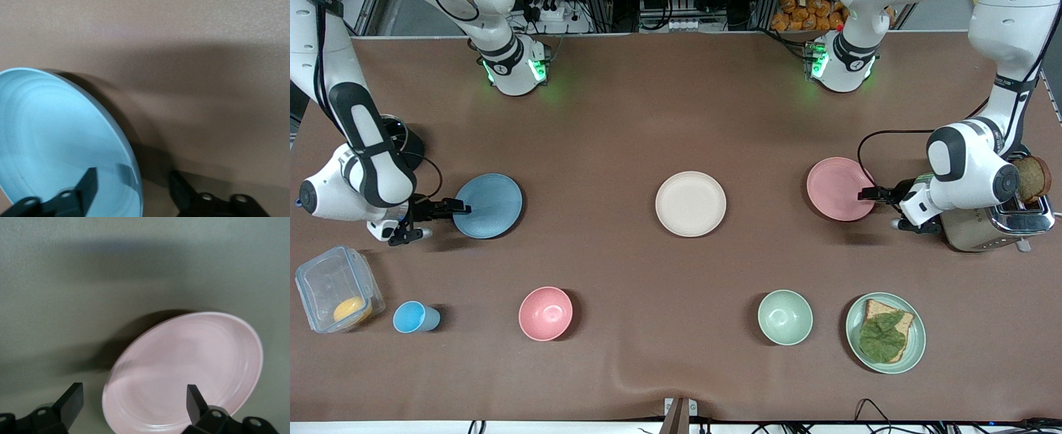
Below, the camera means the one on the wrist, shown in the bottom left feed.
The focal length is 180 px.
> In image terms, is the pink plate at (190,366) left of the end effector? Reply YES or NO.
NO
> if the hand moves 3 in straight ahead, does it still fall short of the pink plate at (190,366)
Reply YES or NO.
NO
